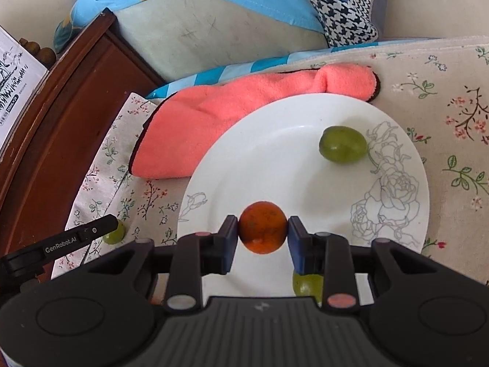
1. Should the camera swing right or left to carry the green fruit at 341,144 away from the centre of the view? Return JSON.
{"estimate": "left"}
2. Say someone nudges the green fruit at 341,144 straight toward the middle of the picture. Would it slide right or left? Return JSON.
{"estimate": "left"}
